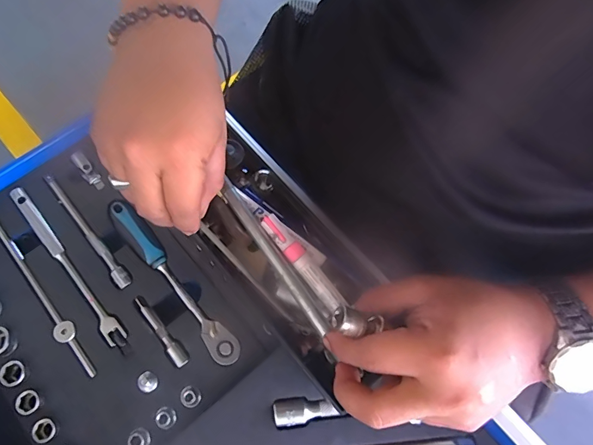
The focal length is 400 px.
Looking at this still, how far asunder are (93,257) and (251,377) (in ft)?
0.597

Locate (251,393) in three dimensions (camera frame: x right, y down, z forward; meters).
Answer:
(-0.038, 0.142, 0.330)

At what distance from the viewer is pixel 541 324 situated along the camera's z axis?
0.258 meters

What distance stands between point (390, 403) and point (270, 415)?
0.423 feet

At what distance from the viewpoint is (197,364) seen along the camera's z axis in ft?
1.108

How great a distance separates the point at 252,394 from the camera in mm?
330

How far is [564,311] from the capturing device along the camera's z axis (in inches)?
10.17

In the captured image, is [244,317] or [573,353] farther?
[244,317]

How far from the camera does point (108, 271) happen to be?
14.07 inches

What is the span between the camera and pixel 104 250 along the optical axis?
36.5 centimetres

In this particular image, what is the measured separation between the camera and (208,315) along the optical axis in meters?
0.355

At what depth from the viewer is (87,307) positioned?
34.5 centimetres

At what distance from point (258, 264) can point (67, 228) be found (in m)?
0.193

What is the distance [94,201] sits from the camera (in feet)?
1.247

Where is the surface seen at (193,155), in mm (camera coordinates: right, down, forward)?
(-63, -40, 240)

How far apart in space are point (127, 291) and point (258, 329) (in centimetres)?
12.4

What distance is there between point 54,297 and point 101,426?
119 millimetres

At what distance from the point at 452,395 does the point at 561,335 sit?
7.8cm

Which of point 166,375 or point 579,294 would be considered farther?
point 166,375

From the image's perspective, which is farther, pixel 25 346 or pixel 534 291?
pixel 25 346

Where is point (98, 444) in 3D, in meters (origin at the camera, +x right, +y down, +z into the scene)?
(-0.157, 0.176, 0.304)
